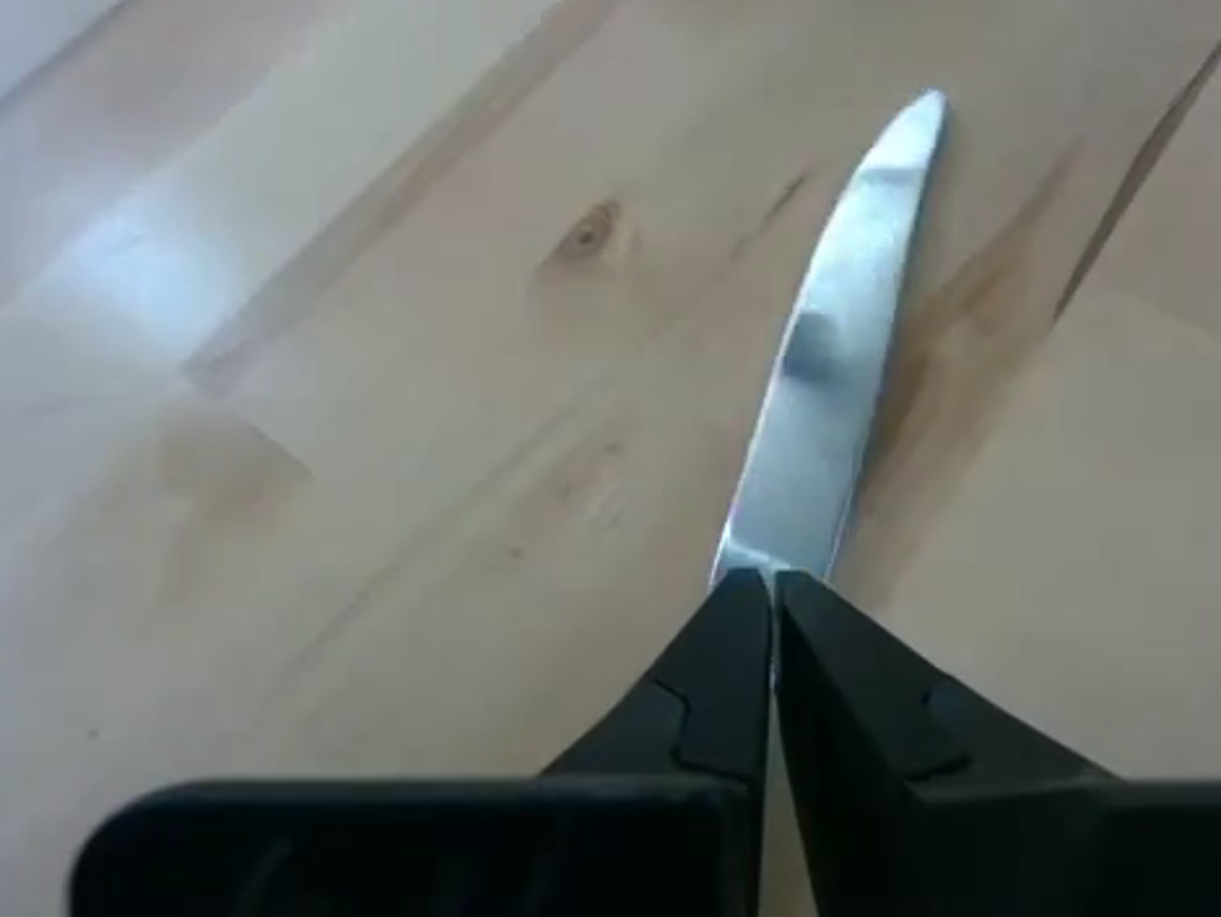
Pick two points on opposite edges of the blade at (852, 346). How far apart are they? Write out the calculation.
Actual size: about 1.8 cm
Edge pixels: (788, 326), (888, 357)
Apparent size = sqrt((888 - 788)^2 + (357 - 326)^2) = 105 px
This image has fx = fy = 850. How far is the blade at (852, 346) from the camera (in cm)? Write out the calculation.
Distance from the camera = focal length * actual size / apparent size = 850 * 1.8 / 105 = 14.6 cm
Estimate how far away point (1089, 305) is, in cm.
15.2
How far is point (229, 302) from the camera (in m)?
0.165
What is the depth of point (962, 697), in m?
0.070
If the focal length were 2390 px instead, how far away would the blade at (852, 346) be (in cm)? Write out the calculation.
Distance from the camera = focal length * actual size / apparent size = 2390 * 1.8 / 105 = 41.0 cm
